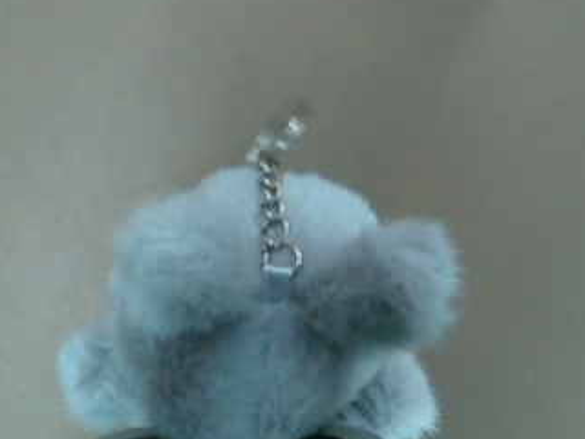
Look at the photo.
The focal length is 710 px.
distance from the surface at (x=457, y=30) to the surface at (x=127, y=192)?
The straight-line distance between the surface at (x=457, y=30) and the surface at (x=127, y=192) is 174 millimeters.

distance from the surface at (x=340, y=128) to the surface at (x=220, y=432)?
The straight-line distance between the surface at (x=340, y=128) and the surface at (x=220, y=432) is 230 millimeters.

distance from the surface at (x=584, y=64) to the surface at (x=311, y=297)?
The straight-line distance between the surface at (x=584, y=64) and the surface at (x=311, y=297) is 249 millimeters.

